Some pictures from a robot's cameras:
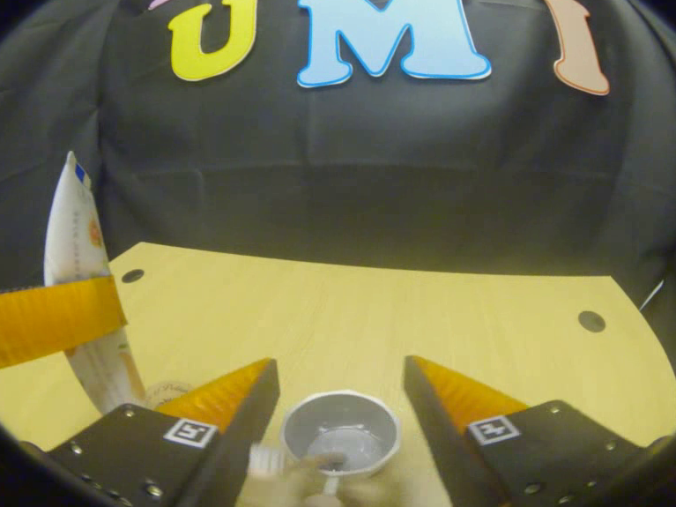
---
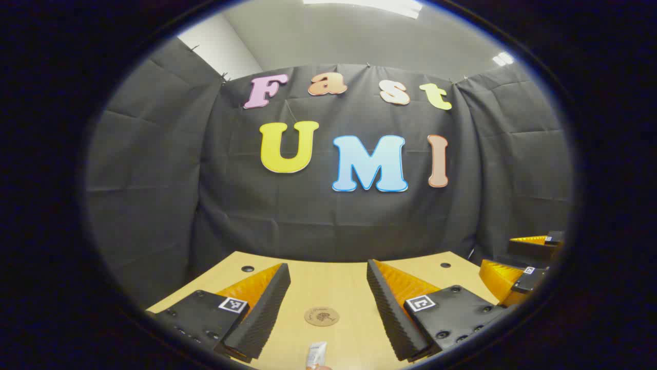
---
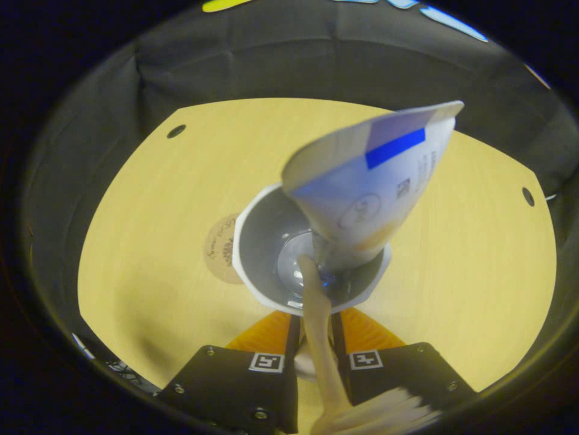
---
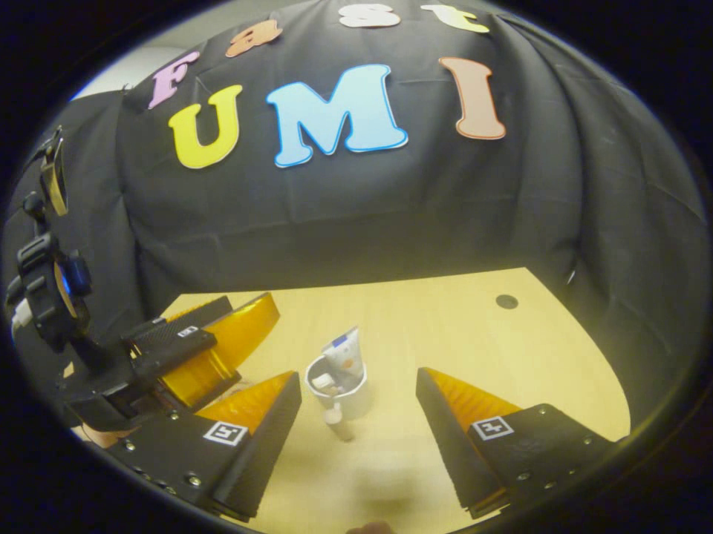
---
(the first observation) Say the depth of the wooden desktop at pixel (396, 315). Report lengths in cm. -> I'd say 36.5 cm.
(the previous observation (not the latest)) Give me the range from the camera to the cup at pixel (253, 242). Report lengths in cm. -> About 11.0 cm.
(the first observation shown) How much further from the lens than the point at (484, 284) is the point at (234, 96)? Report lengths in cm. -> I'd say 9.6 cm.
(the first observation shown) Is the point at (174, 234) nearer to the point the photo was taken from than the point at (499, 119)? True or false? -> false
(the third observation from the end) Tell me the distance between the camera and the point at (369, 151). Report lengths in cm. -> 89.8 cm, roughly.
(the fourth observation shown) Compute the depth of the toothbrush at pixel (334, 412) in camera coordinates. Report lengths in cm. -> It's roughly 19.9 cm from the lens.
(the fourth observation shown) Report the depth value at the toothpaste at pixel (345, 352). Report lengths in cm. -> Roughly 21.7 cm from the viewpoint.
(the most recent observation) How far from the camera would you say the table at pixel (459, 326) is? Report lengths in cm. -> 40.6 cm from the camera.
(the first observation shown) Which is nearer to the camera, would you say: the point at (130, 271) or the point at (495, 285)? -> The nearer one is the point at (495, 285).
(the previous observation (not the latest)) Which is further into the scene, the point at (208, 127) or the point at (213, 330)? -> The point at (208, 127) is the more distant one.
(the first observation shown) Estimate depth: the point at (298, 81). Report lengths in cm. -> Roughly 45.6 cm from the viewpoint.
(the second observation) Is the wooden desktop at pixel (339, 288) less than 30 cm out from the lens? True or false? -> false
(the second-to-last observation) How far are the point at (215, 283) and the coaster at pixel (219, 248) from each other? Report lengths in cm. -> Close to 4.6 cm.
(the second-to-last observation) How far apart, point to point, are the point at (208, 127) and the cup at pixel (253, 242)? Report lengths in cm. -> I'd say 36.8 cm.
